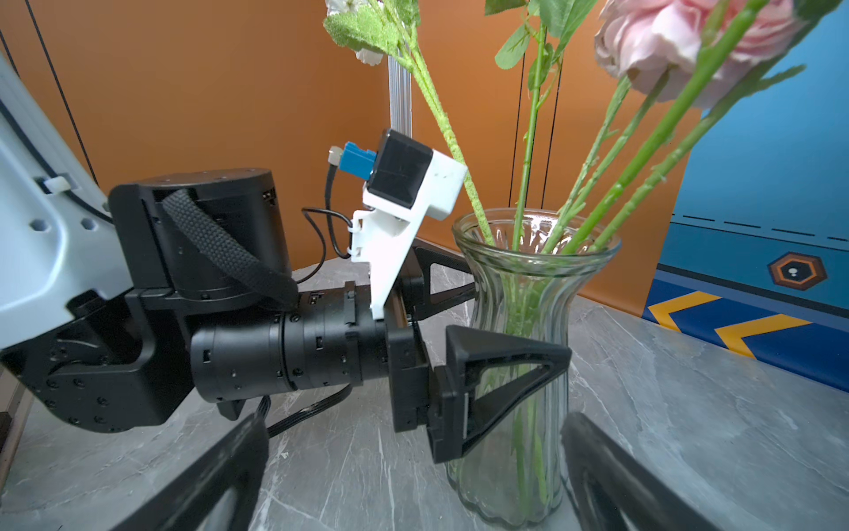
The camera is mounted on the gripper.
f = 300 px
In the approach direction, what's the distance between the fingertips and the vase? Roughly is fine. Say it as you would aloud. sixty-two millimetres
How deep is the green stem at 705,69 relative to the fingertips, in the gripper's pointing direction? Roughly is fine. Say it as you would aloud. sixty-six millimetres
What's the sideways correction so the jaws line up with the vase? Roughly is fine. Say it as you would aloud. sixty-eight millimetres right
Sideways, where's the green stem at 705,69 compared to the fingertips? Roughly is fine. Say it as you would aloud. one hundred eleven millimetres right
Robot, how far up or down in your own frame do you need to shift to line up with the green stem at 705,69? Roughly is fine. Say it as you would aloud. ninety-six millimetres up
